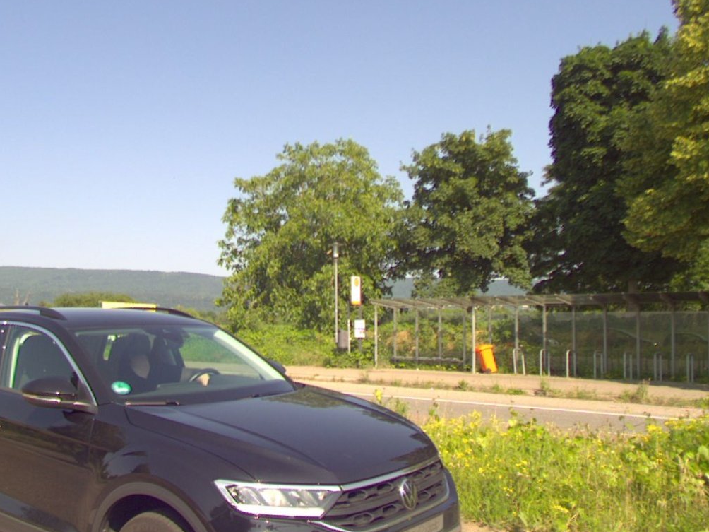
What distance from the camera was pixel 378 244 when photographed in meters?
36.5

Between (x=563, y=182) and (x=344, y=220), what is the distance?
9.61m

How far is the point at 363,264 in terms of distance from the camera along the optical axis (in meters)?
32.9

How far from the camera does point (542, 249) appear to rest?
33.0 metres

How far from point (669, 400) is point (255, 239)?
21.9 m

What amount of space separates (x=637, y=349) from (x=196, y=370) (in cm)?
2565

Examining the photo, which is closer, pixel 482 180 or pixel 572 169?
pixel 572 169

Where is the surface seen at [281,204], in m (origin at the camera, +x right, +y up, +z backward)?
(-3.67, 2.96, -34.84)

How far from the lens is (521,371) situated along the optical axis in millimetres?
25466

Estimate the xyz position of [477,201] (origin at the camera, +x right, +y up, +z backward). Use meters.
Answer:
(5.21, 2.67, -32.12)

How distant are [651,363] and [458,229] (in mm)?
10109

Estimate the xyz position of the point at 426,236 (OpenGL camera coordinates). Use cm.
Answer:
(307, 128, -3257)

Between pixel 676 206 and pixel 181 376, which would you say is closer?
pixel 181 376

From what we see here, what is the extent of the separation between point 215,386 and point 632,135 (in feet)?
75.2

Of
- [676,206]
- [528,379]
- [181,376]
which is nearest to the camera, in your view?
[181,376]

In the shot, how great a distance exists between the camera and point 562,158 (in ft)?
102

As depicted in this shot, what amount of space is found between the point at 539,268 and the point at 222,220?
16.1 m

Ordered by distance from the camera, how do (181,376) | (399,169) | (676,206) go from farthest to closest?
1. (399,169)
2. (676,206)
3. (181,376)

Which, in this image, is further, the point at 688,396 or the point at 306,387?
the point at 688,396

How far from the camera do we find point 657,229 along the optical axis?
2123cm

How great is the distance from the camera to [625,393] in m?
19.3

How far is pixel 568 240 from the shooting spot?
3114cm

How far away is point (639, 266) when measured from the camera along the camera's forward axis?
30.4 meters
